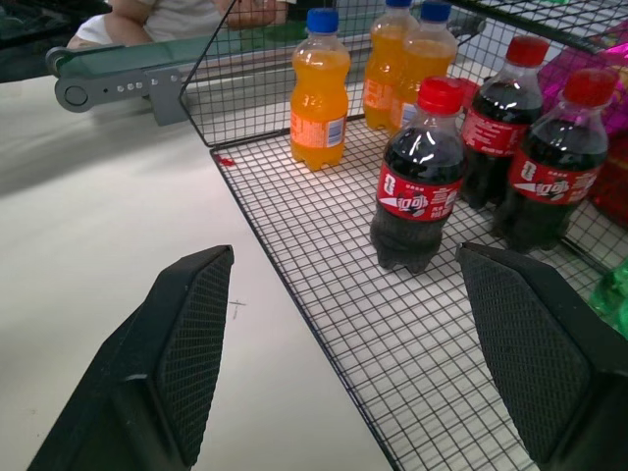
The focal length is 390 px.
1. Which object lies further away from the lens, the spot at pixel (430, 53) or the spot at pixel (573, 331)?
the spot at pixel (430, 53)
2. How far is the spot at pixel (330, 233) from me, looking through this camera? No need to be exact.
38cm
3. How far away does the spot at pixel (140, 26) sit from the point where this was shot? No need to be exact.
83cm
